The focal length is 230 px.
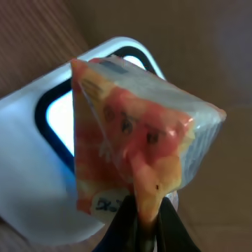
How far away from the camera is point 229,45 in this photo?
0.581 feet

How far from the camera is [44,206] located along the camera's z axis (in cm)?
12.8

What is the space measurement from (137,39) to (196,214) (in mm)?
226

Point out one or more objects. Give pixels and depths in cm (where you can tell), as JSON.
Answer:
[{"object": "orange-and-yellow crinkly plastic snack packet", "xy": [141, 151]}, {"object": "white plastic scanner", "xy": [8, 168], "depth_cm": 12.2}]

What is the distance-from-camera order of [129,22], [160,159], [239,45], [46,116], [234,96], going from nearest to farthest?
[160,159], [46,116], [239,45], [234,96], [129,22]

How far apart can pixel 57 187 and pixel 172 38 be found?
0.518 feet

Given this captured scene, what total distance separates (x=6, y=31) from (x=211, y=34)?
165mm

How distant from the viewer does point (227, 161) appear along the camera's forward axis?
227mm

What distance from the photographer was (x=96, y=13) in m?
0.235

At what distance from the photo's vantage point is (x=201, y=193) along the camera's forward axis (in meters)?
0.268

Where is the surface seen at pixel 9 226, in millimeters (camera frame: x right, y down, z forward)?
(-75, 66, 158)

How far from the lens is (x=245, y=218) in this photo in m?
0.248

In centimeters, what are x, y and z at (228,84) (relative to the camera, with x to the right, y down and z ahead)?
(9.2, -3.7, 19.2)

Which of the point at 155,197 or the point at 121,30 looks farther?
the point at 121,30

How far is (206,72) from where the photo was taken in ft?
0.654

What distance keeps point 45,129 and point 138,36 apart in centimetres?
14.4

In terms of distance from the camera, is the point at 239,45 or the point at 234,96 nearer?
the point at 239,45

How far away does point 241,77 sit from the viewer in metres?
0.183
